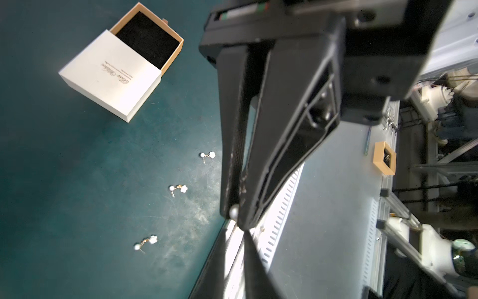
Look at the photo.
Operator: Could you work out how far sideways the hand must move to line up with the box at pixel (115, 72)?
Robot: Looks like 17.9 cm to the left.
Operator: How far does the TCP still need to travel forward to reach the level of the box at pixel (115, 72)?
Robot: It's 20.5 cm.
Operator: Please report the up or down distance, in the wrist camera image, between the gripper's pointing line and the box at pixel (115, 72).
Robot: Move 6.5 cm up.
